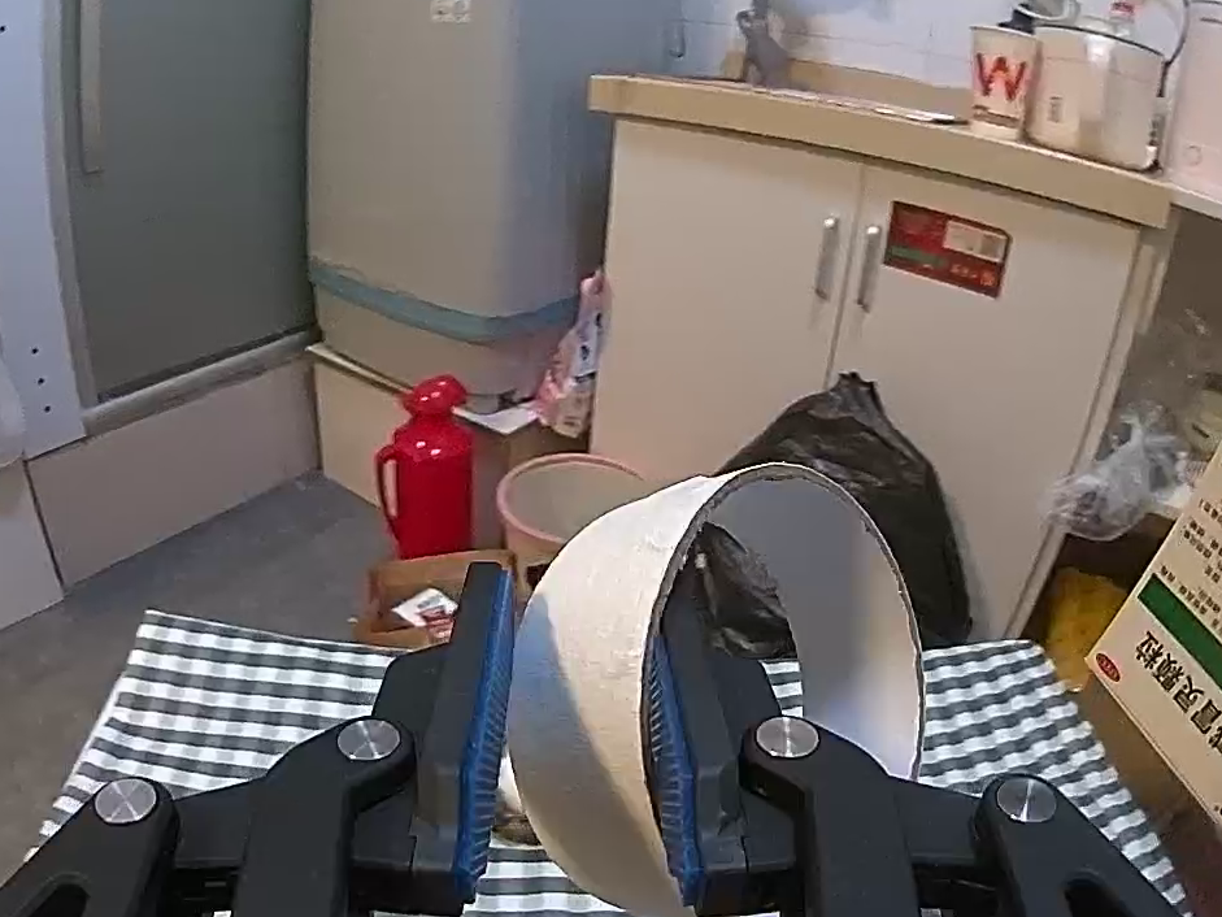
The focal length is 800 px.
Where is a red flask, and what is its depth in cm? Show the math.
Position in the image: (422, 470)
Edges: (375, 467), (472, 467)
Span in the image = 472 − 375 = 97 px
Physical span ≈ 14.0 cm
Distance from the camera = focal length × physical span / span in the image = 800 × 14.0 / 97 = 115.5 cm
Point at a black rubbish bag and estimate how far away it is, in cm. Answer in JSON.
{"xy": [842, 429], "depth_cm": 88.1}
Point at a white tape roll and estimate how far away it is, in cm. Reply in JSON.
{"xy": [574, 729], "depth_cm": 10.0}
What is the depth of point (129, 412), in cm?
118.0
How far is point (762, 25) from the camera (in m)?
1.14
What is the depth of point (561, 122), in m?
1.09
